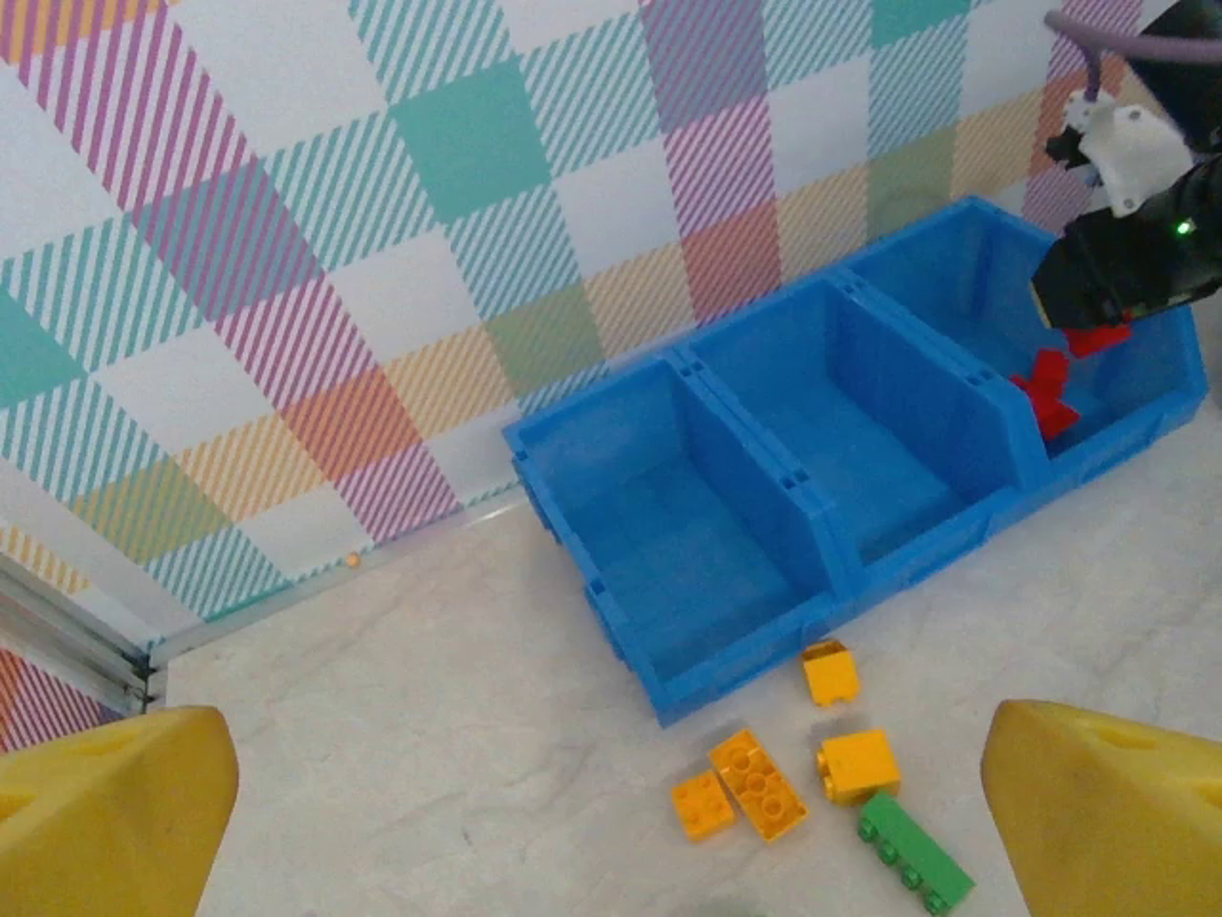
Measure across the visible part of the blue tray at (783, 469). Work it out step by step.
Actual span ≈ 24.8 cm
Edge pixels: (794, 283), (944, 564)
Span in the image = √((944 - 794)² + (564 - 283)²) = 319 px
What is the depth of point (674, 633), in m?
0.56
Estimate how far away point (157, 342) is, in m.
0.52
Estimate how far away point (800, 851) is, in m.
0.45
